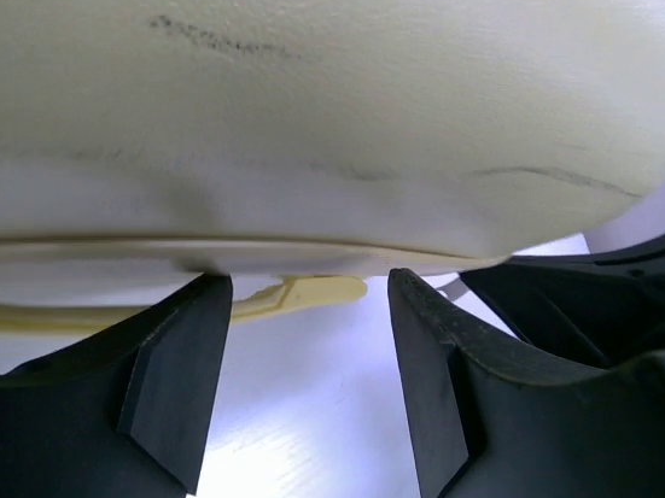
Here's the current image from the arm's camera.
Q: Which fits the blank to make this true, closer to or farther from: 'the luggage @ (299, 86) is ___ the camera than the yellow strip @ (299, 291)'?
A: closer to
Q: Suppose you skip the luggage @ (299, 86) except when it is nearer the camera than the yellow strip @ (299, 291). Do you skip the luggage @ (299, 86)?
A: no
